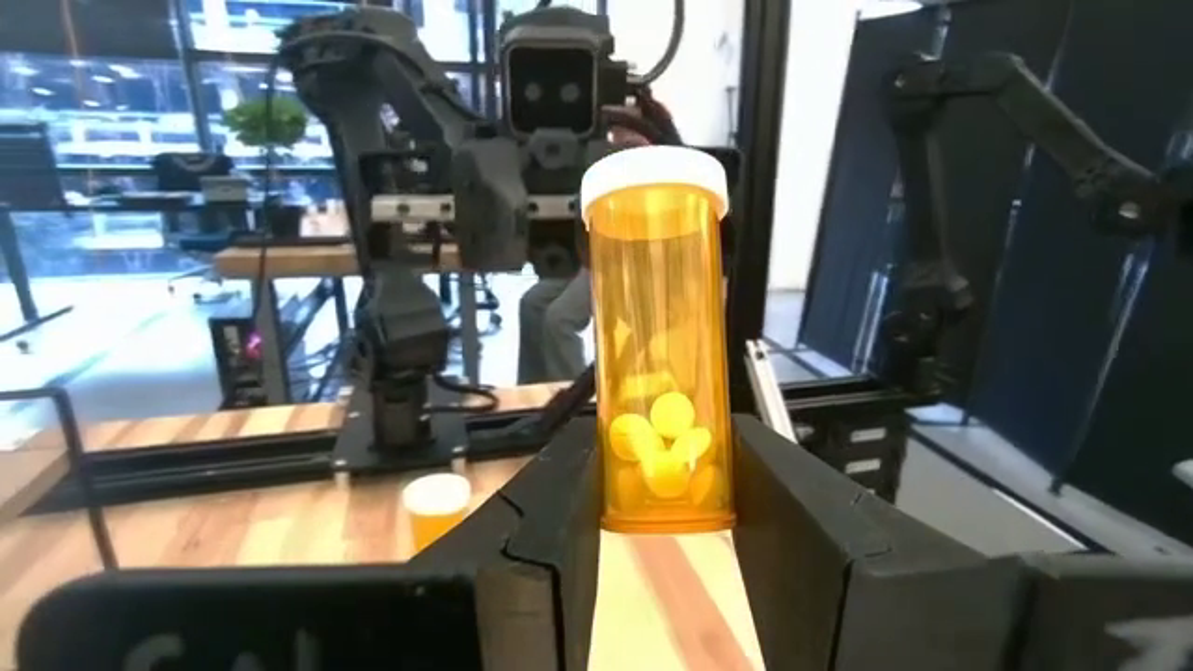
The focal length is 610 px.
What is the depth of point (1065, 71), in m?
2.07
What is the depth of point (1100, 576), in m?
0.04
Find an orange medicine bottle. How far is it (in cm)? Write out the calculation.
Location: (653, 187)
Opposite edges: (654, 146), (661, 532)
Apparent size = sqrt((661 - 654)^2 + (532 - 146)^2) = 386 px
Actual size: about 6.0 cm
Depth = focal length * actual size / apparent size = 610 * 6.0 / 386 = 9.5 cm
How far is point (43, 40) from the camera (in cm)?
314.3
